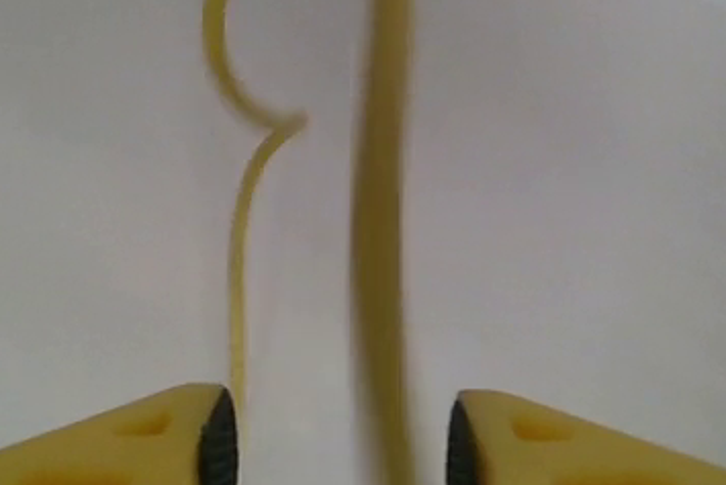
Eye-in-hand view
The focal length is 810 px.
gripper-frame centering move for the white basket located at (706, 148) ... right by 3.9 inches, then down by 1.1 inches
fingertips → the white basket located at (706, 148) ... 6.5 inches
